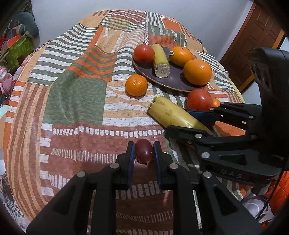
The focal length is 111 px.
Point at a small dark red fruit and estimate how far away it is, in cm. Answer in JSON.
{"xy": [143, 149], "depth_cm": 11.1}
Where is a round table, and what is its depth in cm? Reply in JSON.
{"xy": [76, 94], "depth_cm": 15.1}
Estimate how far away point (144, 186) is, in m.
0.103
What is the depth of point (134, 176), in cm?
10.8
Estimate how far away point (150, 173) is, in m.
0.113
